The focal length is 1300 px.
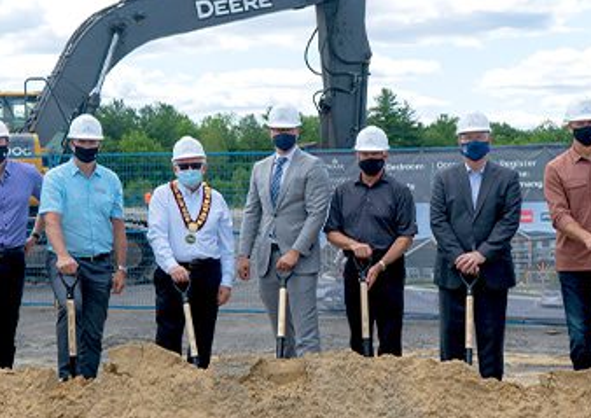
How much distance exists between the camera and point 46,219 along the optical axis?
8518 millimetres

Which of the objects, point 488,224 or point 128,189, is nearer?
point 488,224

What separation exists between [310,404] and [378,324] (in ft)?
4.77

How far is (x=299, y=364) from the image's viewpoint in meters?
8.02

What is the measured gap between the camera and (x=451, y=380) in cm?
776

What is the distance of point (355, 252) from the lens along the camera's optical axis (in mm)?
8764

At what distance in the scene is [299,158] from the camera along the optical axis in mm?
9038

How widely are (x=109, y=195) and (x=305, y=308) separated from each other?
5.08 feet

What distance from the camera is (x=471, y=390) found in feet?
25.4

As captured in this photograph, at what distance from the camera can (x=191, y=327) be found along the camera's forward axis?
8629 mm

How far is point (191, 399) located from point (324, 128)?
11116mm

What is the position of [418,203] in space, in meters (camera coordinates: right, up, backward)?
(1.30, 0.05, -13.70)

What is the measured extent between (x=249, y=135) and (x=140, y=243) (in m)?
32.5

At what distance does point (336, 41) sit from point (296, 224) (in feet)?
32.2

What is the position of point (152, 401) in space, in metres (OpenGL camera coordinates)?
(-0.84, -1.13, -7.62)

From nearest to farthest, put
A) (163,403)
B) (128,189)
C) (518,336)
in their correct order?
(163,403) → (518,336) → (128,189)

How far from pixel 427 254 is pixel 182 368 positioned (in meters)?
6.33

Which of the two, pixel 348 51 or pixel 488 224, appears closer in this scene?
pixel 488 224

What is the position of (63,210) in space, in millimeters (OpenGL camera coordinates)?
(-1540, -12, -8614)

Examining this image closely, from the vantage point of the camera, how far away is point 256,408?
7.62 meters

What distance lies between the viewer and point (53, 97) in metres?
17.8

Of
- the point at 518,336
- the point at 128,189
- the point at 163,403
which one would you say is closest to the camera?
the point at 163,403
